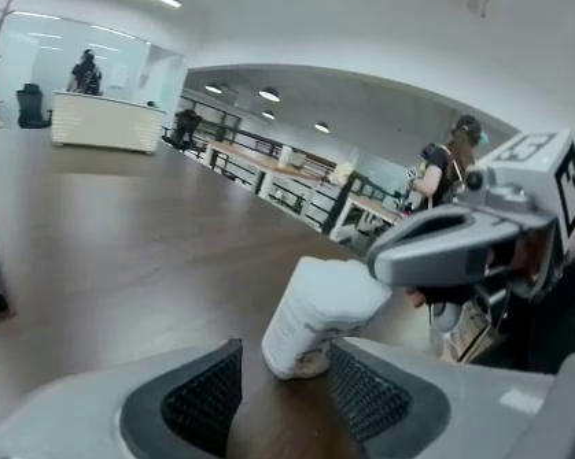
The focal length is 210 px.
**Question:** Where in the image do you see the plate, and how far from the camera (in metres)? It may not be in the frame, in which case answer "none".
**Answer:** none

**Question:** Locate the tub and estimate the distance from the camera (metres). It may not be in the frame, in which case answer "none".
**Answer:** (314, 314), 0.105 m

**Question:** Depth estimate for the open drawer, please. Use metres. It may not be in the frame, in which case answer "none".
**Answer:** none

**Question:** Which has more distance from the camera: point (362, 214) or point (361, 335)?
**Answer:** Point (362, 214).

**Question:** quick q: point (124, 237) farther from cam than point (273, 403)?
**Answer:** Yes.

